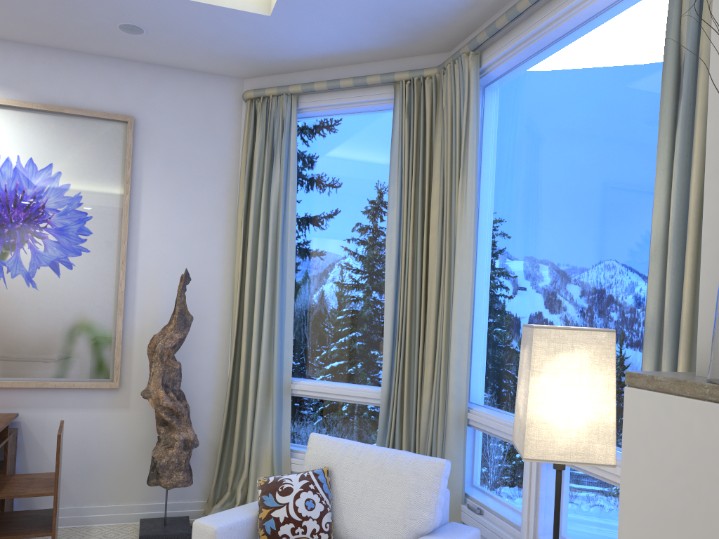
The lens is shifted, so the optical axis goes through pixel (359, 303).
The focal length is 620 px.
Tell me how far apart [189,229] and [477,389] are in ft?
5.92

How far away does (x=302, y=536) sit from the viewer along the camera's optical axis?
222cm

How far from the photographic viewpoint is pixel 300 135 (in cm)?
347

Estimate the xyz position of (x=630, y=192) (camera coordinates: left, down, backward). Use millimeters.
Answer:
(-843, -343, -1931)

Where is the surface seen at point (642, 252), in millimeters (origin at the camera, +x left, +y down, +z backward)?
(-852, -153, -1874)

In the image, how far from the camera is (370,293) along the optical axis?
326cm

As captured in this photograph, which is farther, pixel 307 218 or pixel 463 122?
pixel 307 218

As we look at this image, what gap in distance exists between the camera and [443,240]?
114 inches

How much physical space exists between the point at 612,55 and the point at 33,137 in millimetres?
2766

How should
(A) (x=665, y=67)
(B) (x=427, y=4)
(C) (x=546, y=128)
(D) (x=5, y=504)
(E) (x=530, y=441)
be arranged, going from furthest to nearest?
(D) (x=5, y=504) > (B) (x=427, y=4) > (C) (x=546, y=128) > (A) (x=665, y=67) > (E) (x=530, y=441)

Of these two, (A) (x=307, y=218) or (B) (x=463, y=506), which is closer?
(B) (x=463, y=506)

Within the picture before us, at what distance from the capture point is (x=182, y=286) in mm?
3249

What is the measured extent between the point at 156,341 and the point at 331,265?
0.99 m

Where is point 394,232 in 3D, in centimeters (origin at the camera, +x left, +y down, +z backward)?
(-18, -35, -308)

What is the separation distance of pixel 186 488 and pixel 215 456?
0.75 feet

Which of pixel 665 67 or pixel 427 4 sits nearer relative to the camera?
pixel 665 67

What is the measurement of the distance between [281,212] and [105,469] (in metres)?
1.67

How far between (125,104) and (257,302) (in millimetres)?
1279

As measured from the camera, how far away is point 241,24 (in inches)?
112

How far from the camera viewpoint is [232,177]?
353 cm

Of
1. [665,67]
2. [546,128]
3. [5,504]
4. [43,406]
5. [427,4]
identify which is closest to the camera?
[665,67]

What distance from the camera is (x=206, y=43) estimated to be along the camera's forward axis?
3089mm

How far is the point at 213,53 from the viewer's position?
126 inches
